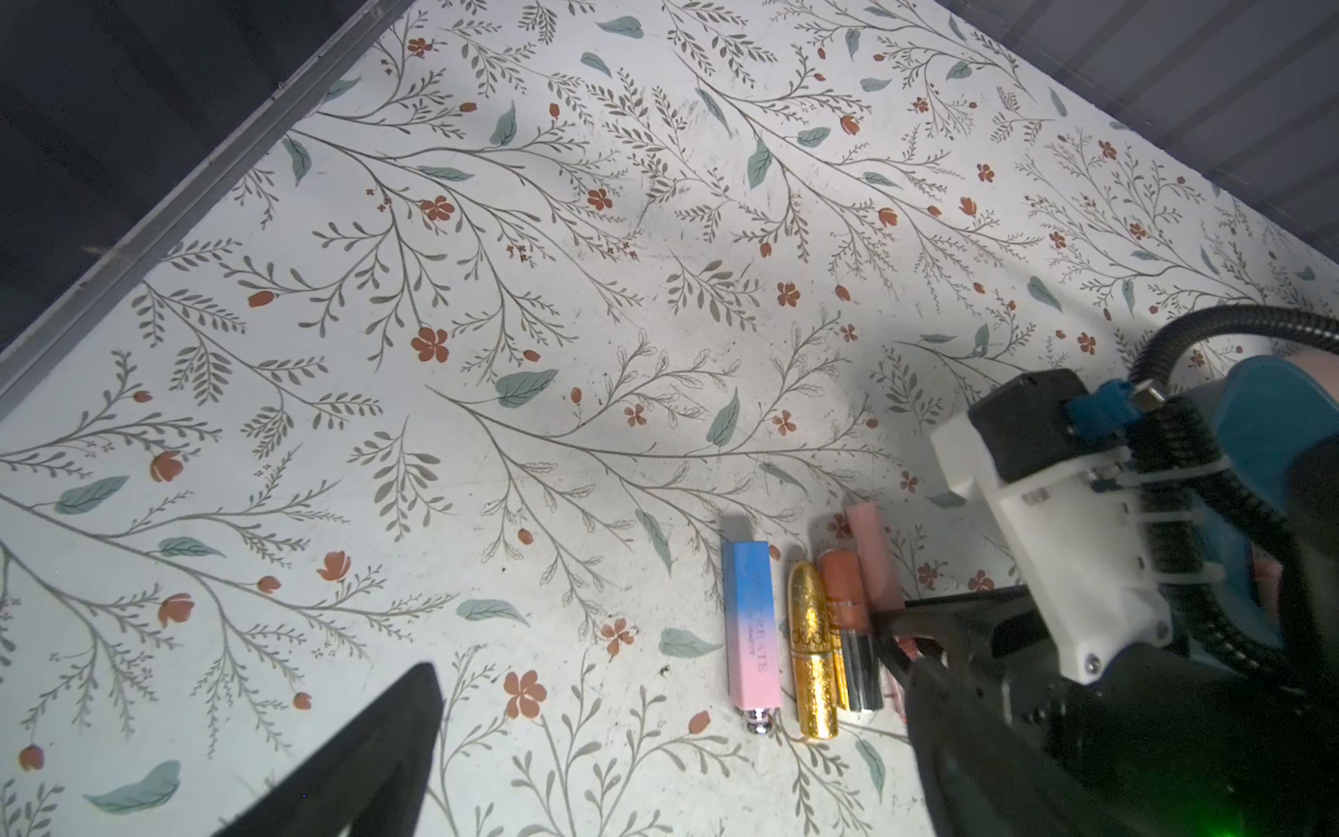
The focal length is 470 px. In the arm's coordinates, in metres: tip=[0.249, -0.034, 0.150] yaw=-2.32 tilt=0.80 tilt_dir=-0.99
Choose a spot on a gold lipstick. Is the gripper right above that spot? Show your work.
Gold lipstick: pixel (811, 635)
Where the gripper would land: (600, 622)
Gap right in the picture ≈ 0.099 m
Gap up in the picture ≈ -0.006 m
Picture right, in the arm's axes = (cos(yaw), sin(yaw)) = (cos(-2.32), sin(-2.32)) = (-0.681, -0.732)
Picture up, in the arm's axes = (-sin(yaw), cos(yaw)) = (0.732, -0.681)
Move = gap right × picture right + gap up × picture up = 0.099 × (-0.681, -0.732) + (-0.006) × (0.732, -0.681) = (-0.072, -0.068) m
Goal = tip + move = (0.249, -0.034) + (-0.072, -0.068) = (0.177, -0.102) m
Distance to move = √((-0.072)² + (-0.068)²) = 0.099 m
Lined up (within 0.02 m)? 0.099 ≥ 0.02, so no
